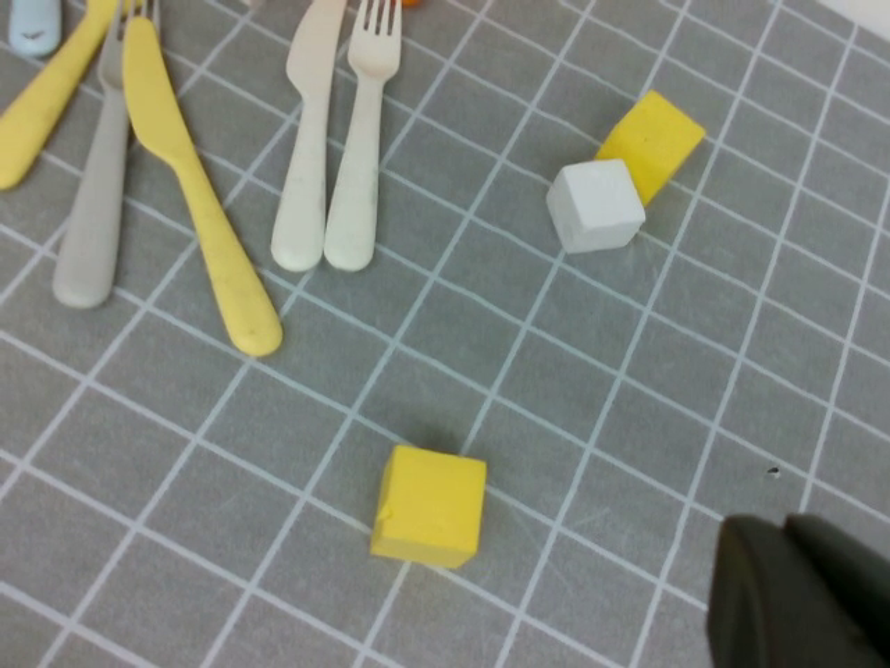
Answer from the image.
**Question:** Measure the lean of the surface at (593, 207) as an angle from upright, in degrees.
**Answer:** 84

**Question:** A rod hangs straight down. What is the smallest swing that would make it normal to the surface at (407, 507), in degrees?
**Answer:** 2

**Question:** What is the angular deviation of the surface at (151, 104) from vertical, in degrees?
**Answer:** 84

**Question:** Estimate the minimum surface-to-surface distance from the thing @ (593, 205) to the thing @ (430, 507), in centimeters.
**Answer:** 13.1

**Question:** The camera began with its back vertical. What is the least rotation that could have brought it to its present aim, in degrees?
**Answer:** 62

